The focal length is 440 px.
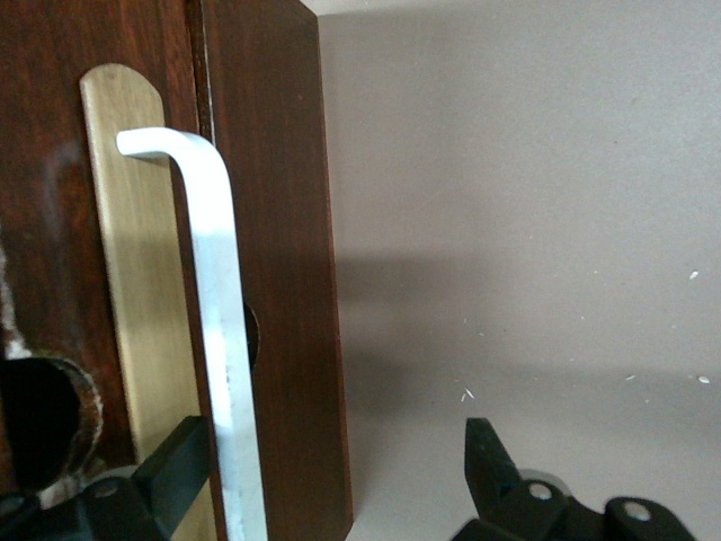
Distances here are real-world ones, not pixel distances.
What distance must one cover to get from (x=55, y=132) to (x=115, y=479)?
0.094m

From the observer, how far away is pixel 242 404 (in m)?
0.142

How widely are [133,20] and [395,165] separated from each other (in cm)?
15.5

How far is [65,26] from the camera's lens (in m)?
0.124

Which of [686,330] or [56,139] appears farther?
[686,330]

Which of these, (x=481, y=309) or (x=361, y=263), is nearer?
(x=481, y=309)

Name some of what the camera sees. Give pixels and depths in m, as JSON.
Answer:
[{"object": "handle", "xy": [215, 283], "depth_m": 0.132}]

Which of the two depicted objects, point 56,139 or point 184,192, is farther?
point 184,192

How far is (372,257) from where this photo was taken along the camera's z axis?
0.921 feet

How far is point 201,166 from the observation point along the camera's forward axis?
0.128 metres

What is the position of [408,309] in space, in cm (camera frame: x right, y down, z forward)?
(2.8, 2.2, 27.7)

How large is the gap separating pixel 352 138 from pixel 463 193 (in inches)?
3.08

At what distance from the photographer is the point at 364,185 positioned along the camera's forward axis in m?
0.275

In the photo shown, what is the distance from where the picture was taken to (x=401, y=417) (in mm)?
292

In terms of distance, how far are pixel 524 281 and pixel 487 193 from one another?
54 millimetres

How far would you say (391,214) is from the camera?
27.1cm

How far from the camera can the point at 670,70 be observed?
0.680 ft

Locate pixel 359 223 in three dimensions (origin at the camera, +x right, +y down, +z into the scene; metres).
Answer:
(-0.003, -0.033, 0.280)
